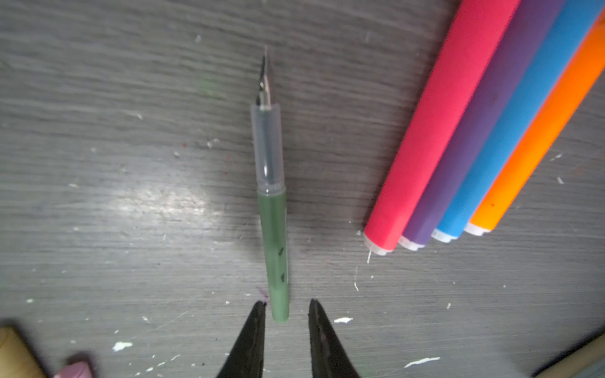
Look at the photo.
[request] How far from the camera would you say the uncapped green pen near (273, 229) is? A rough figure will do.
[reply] 9 cm
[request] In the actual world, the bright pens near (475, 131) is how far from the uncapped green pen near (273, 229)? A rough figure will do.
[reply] 9 cm
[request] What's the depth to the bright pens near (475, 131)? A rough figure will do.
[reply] 8 cm
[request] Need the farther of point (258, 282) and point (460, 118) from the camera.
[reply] point (258, 282)
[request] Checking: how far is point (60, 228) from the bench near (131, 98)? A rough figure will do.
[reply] 6 cm
